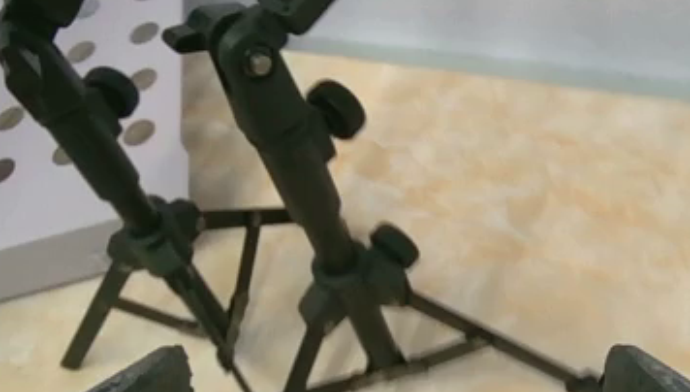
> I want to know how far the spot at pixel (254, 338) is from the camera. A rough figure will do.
42 cm.
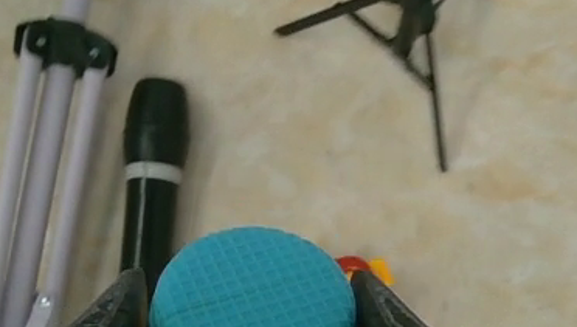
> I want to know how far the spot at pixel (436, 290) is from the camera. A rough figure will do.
44 cm.
